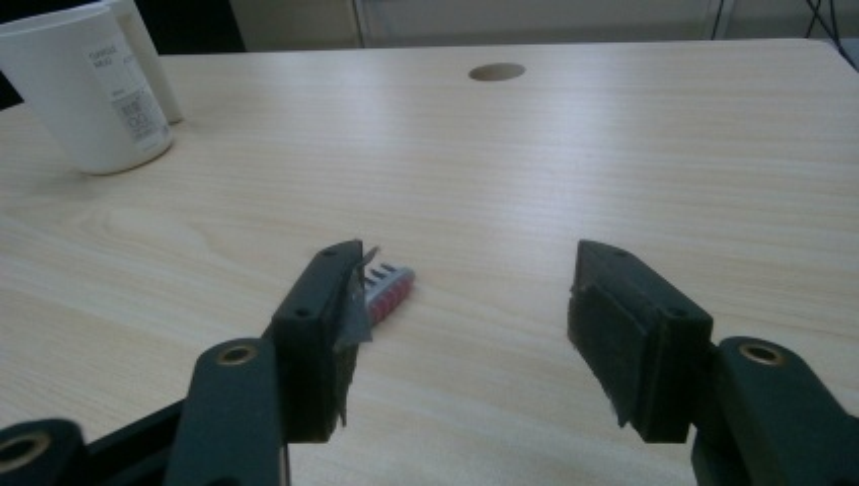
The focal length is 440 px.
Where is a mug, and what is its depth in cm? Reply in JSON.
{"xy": [96, 96], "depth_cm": 28.7}
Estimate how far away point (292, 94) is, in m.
0.41
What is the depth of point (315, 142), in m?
0.32
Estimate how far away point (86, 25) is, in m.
0.27
